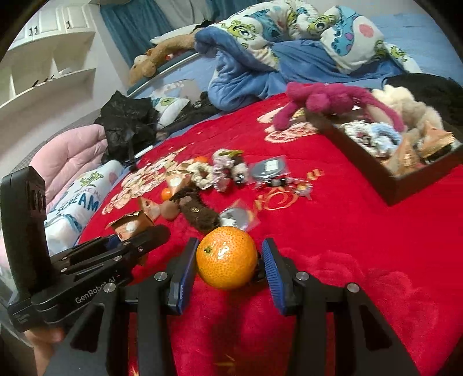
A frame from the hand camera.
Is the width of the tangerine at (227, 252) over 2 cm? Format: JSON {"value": true}
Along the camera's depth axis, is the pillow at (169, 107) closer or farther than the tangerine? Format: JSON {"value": "farther"}
